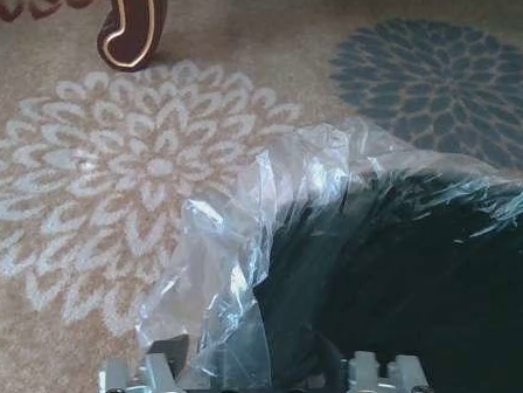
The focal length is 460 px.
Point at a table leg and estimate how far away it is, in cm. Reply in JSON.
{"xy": [132, 9], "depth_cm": 60.5}
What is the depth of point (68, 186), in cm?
54.1
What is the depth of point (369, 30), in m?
0.783
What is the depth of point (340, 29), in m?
0.779
